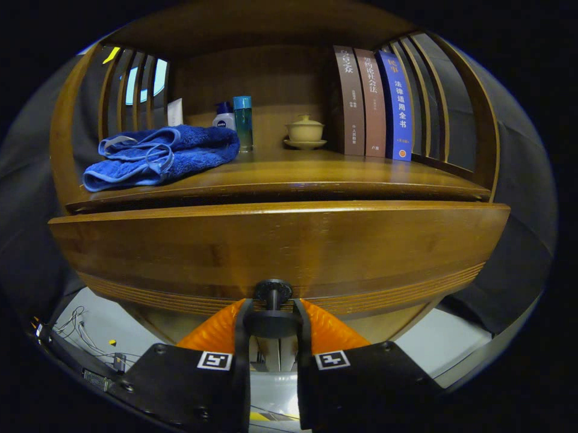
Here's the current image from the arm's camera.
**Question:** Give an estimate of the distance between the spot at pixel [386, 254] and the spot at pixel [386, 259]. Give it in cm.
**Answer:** 0.5 cm

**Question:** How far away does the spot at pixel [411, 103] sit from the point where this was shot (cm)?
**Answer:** 24.2 cm

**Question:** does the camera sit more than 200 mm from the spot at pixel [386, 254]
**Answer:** No

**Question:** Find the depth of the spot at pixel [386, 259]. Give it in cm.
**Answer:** 12.7 cm

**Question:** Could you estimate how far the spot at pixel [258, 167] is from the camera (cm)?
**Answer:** 19.4 cm

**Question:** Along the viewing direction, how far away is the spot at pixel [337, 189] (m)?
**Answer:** 0.133 m

